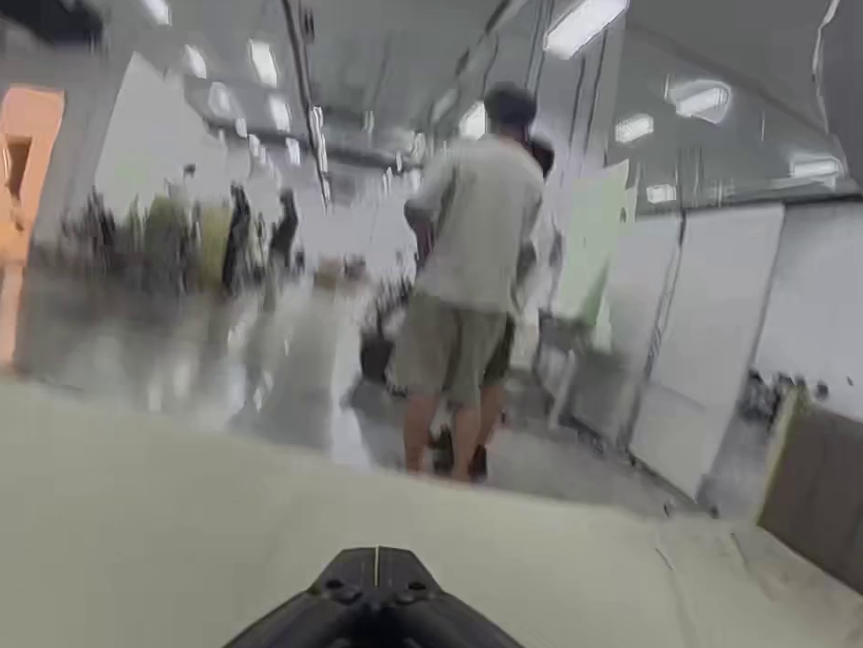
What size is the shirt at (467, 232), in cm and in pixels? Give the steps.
True span: about 67.3 cm
Opposite edges: (454, 305), (486, 137)
Span in the image = sqrt((486 - 454)^2 + (305 - 137)^2) = 171 px
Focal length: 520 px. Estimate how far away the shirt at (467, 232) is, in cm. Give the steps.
Depth = focal length * true span / span in the image = 520 * 67.3 / 171 = 204.7 cm
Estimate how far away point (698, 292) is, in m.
2.996
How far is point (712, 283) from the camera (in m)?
2.871
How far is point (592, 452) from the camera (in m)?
3.461
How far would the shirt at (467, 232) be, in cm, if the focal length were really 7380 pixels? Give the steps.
Depth = focal length * true span / span in the image = 7380 * 67.3 / 171 = 2904.5 cm
